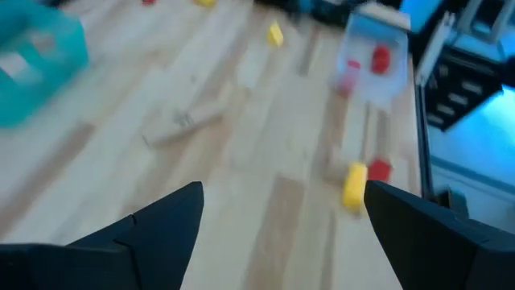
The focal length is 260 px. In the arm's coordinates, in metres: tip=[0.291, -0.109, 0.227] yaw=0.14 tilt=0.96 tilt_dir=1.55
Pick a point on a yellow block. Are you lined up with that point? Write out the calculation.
Yellow block: pixel (352, 193)
Spot straight below the gripper: (225, 276)
Error right in the picture ≈ 0.170 m
Error up in the picture ≈ 0.107 m
Picture right, in the arm's axes = (cos(yaw), sin(yaw)) = (cos(0.14), sin(0.14)) = (0.990, 0.140)
Picture up, in the arm's axes = (-sin(yaw), cos(yaw)) = (-0.140, 0.990)
Move = error right × picture right + error up × picture up = 0.170 × (0.990, 0.140) + 0.107 × (-0.140, 0.990) = (0.153, 0.130) m
Target = tip + move = (0.291, -0.109) + (0.153, 0.130) = (0.444, 0.021) m
Length of the move = √(0.153² + 0.130²) = 0.201 m
Lined up (within 0.02 m)? 0.201 ≥ 0.02, so no
